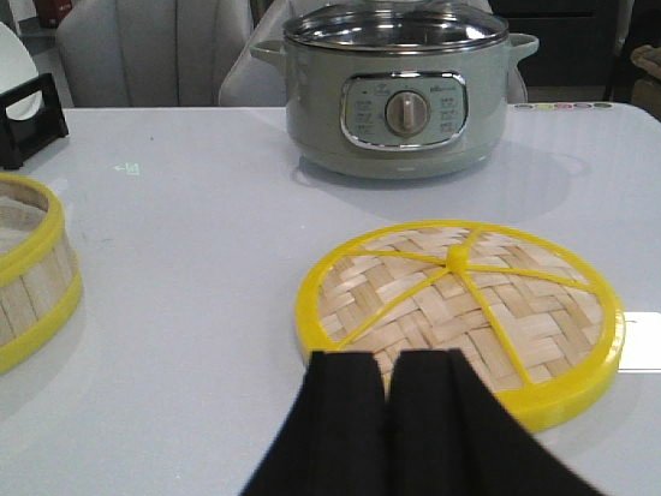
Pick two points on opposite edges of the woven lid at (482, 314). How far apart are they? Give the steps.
Real size: about 21.3 cm
Endpoints: (324, 259), (618, 363)
Apparent size = sqrt((618 - 324)^2 + (363 - 259)^2) = 312 px
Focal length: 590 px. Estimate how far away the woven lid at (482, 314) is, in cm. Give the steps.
Distance = focal length * real size / apparent size = 590 * 21.3 / 312 = 40.3 cm
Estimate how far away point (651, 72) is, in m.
1.548
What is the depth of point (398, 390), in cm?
10.2
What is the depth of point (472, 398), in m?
0.096
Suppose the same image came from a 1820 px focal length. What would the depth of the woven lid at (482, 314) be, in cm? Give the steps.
Distance = focal length * real size / apparent size = 1820 * 21.3 / 312 = 124.2 cm
